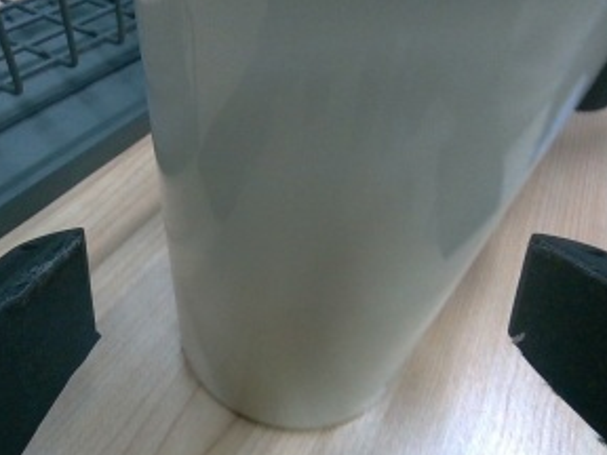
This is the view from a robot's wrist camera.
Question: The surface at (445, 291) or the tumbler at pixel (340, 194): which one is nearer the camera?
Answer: The tumbler at pixel (340, 194) is the nearer one.

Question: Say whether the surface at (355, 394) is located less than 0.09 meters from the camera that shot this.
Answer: no

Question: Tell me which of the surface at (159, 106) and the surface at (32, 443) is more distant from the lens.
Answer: the surface at (32, 443)

